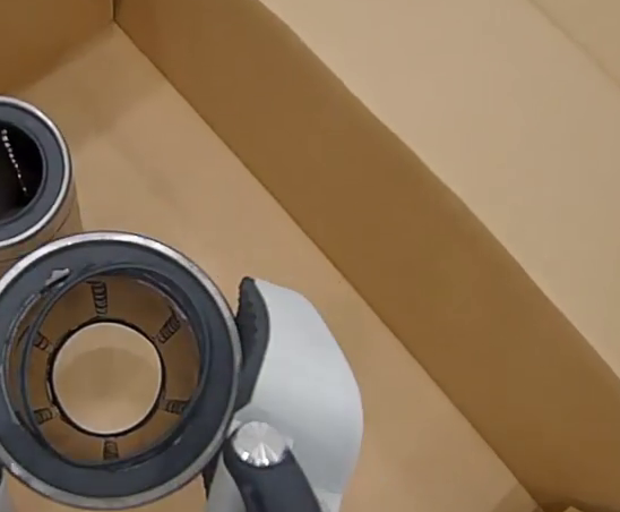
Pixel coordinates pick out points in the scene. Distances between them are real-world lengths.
As the crow flies, point (345,347) to point (171,278) is 14.7 centimeters.
As the crow flies, point (103,80) to point (429,168) is 14.9 centimeters.
As the crow flies, point (505,421) to point (516,109) is 12.4 centimeters.
Given point (171,278) and point (575,489), the farther one from the lens is point (575,489).
From where the picture was taken, point (103,80) is about 24.6 centimeters away.
For point (429,168) versus point (516,109), the deeper object is point (516,109).
From the viewpoint of this photo, point (505,421) is 23.6 centimeters away.
